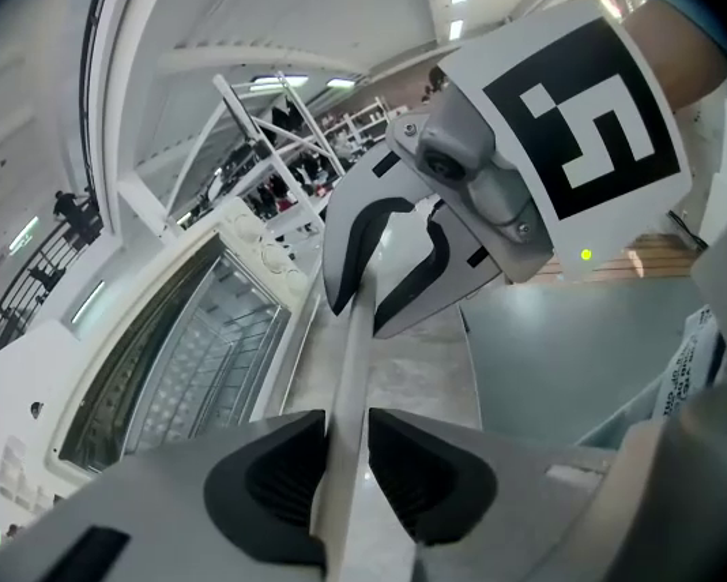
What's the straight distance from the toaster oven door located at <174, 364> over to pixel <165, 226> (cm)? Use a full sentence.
The distance of the toaster oven door located at <174, 364> from pixel <165, 226> is about 252.8 centimeters.
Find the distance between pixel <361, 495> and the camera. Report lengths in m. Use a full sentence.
In camera coordinates, pixel <361, 495> has a depth of 0.160 meters.
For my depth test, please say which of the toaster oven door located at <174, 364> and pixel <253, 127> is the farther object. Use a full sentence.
Looking at the toaster oven door located at <174, 364> and pixel <253, 127>, the one further back is pixel <253, 127>.
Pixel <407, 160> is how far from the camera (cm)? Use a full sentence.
Pixel <407, 160> has a depth from the camera of 9.3 centimeters.
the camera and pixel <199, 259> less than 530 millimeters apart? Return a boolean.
True
